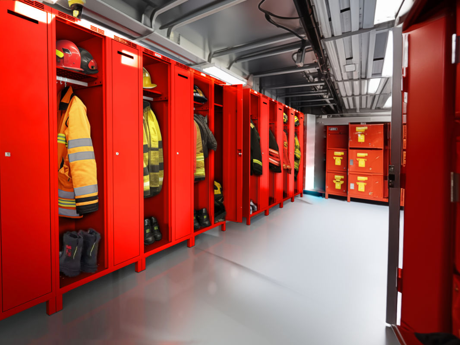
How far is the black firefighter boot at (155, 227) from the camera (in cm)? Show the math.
Opposite edges: (152, 216), (159, 240)
Physical size ≈ 31.4 cm
Apparent size = √((159 - 152)² + (240 - 216)²) = 25 px
Focal length ≈ 260 px
Depth = focal length × physical size / apparent size = 260 × 31.4 / 25 = 326.6 cm
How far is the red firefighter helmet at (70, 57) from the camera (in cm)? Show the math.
Opposite edges: (69, 40), (69, 69)
Physical size ≈ 24.0 cm
Apparent size = 69 - 40 = 29 px
Depth = focal length × physical size / apparent size = 260 × 24.0 / 29 = 215.2 cm
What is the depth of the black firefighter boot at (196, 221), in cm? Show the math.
Opposite edges: (195, 209), (195, 230)
Physical size ≈ 30.1 cm
Apparent size = 230 - 209 = 21 px
Depth = focal length × physical size / apparent size = 260 × 30.1 / 21 = 372.7 cm
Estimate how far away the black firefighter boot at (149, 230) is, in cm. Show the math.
Opposite edges: (148, 218), (149, 244)
Physical size ≈ 31.6 cm
Apparent size = √((149 - 148)² + (244 - 218)²) = 26 px
Depth = focal length × physical size / apparent size = 260 × 31.6 / 26 = 316.0 cm
